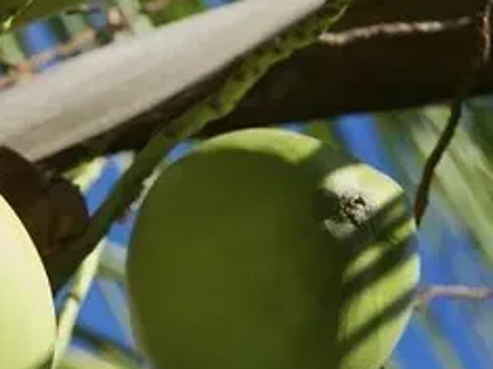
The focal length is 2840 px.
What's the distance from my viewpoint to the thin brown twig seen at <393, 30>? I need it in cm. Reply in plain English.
The distance from the camera to the thin brown twig seen at <393, 30> is 189 cm.
